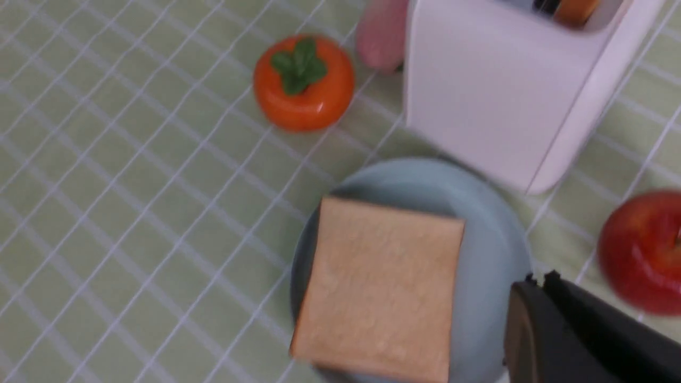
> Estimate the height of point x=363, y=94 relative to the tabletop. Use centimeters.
Its height is 0.0 cm.
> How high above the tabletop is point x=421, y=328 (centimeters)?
It's 3.0 cm up.
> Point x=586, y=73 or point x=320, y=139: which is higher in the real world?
Point x=586, y=73 is higher.
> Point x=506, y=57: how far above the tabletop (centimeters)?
It's 15.6 cm up.
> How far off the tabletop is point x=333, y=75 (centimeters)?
Its height is 5.6 cm.
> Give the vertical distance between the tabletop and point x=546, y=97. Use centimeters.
Its height is 13.6 cm.
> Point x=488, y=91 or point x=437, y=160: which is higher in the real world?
It's point x=488, y=91.
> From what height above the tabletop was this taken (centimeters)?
It's 39.6 cm up.
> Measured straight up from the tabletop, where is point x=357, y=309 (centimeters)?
Its height is 3.4 cm.
